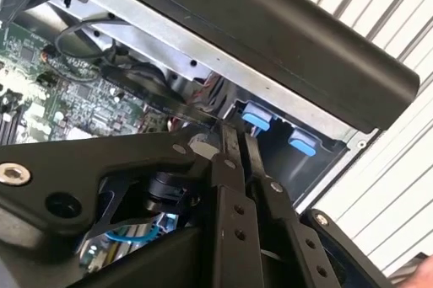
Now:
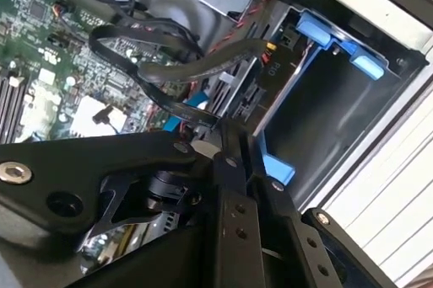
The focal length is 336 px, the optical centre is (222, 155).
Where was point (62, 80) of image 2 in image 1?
[52, 113]
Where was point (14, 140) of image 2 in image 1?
hidden
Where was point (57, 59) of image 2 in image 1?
[47, 95]
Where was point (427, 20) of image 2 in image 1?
[346, 119]
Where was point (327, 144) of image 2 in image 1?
hidden
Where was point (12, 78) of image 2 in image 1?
[5, 114]
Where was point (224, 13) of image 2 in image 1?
[191, 79]
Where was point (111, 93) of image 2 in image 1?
[97, 125]
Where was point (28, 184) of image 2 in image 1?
on the gripper
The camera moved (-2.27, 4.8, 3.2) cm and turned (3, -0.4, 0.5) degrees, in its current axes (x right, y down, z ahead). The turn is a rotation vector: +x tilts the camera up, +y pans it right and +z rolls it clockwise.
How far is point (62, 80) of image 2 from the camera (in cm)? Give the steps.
In image 1: (52, 113)
Lens distortion: small
With the camera's turn undone = (52, 113) rotated by (-3, 0.4, -0.5) degrees = (55, 132)
Shift in y = 132 - 80 = 52 px
Pixels from centre = 132 - 155 = -23 px
Depth = (focal length · move down - pixels from centre · move ahead) / shift = (336 · 4.8 - (-23) · 3.2) / 52 = (1612.8 - (-73.6)) / 52 = 1686.4 / 52 = 32.4 cm
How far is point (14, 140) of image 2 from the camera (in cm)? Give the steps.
In image 1: hidden, so can't triangulate
Depth ≈ 34.8 cm
